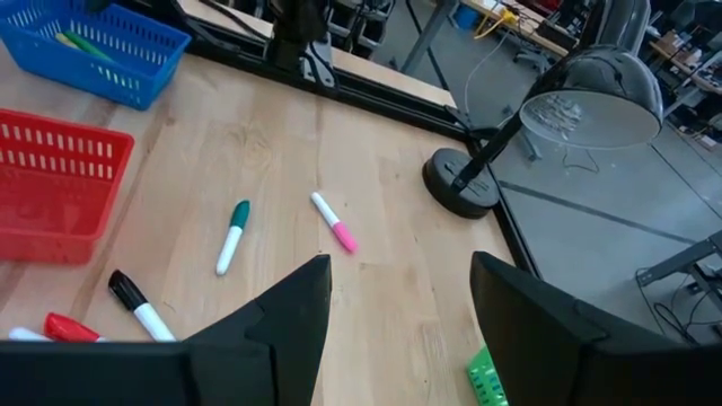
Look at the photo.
the depth at pixel (662, 56) (m)? Round it.
Answer: Approx. 5.0 m.
Please tell me whether pixel (508, 173) or pixel (405, 293) is farther from the camera.
Answer: Pixel (508, 173).
What's the z-distance of pixel (261, 80) from the camera (m)? Round it.
Answer: Approx. 0.6 m.
Which of these two is further from the camera: pixel (618, 299), pixel (179, 373)?
Answer: Pixel (618, 299).
Determine whether pixel (561, 32) is positioned at a distance of less than 1.2 m from the camera.
Answer: Nope.
